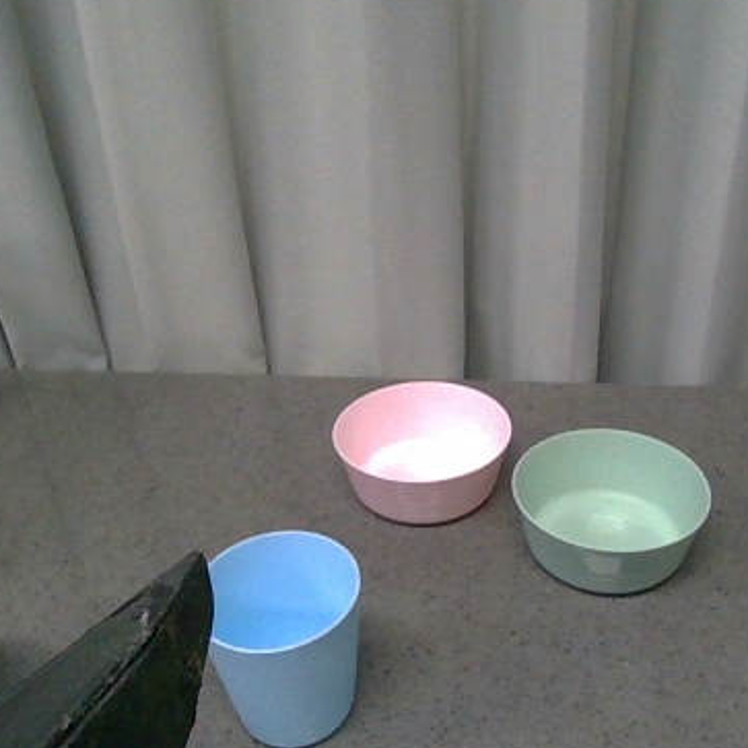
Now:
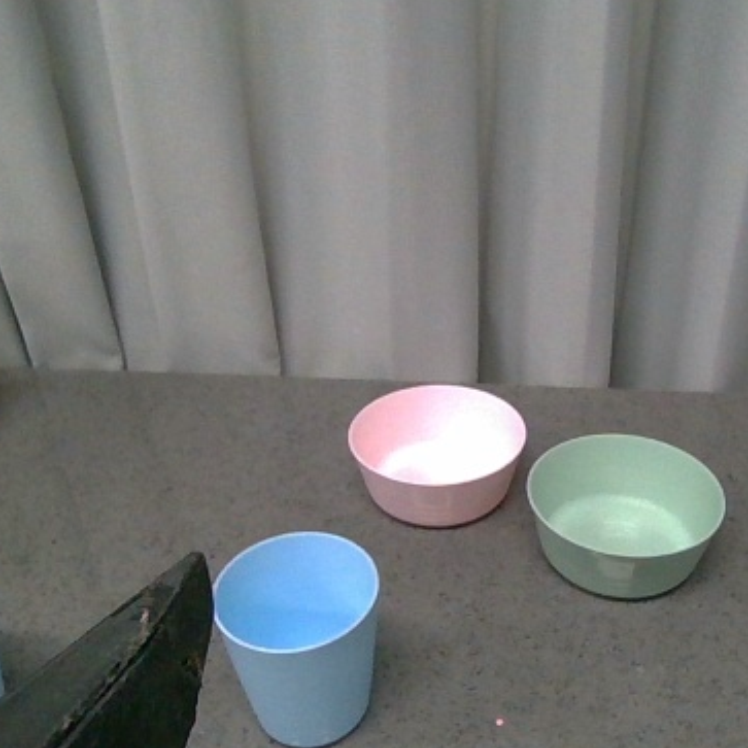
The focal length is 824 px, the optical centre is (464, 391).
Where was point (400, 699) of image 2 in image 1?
[385, 698]
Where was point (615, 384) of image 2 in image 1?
[602, 378]
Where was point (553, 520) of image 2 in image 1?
[538, 516]
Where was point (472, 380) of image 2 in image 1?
[459, 376]
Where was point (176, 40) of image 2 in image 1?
[154, 36]
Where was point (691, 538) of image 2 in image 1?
[677, 532]
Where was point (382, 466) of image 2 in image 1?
[367, 464]
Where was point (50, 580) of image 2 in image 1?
[33, 582]
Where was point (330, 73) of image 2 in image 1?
[311, 68]
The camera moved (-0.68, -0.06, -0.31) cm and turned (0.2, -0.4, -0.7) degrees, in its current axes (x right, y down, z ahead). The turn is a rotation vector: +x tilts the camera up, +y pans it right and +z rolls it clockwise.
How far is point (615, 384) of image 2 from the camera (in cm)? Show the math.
In image 1: (602, 378)
Lens distortion: small
With the camera's turn undone = (602, 378) rotated by (-0.2, 0.4, 0.7) degrees = (608, 383)
Parallax in x = 608 − 615 = -7 px, too small to triangulate
Estimated depth ≈ 73.2 cm
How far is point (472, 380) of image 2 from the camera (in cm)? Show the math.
In image 1: (459, 376)
Lens distortion: small
With the camera's turn undone = (459, 376) rotated by (-0.2, 0.4, 0.7) degrees = (465, 379)
Parallax in x = 465 − 472 = -7 px, too small to triangulate
Estimated depth ≈ 71.6 cm
